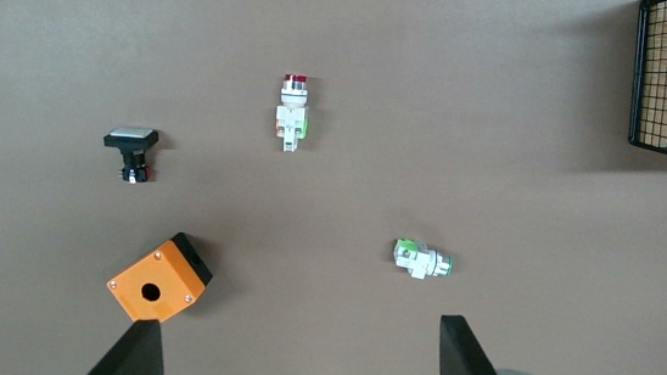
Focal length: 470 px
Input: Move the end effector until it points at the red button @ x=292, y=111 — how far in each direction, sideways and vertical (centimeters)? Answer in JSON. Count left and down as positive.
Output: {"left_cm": 3.4, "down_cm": -7.3}
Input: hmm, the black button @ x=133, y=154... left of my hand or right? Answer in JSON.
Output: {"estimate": "left"}
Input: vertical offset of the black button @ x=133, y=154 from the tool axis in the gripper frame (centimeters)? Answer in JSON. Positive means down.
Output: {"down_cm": -2.5}
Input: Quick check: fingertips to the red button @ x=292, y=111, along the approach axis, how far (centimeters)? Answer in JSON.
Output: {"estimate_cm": 35.0}
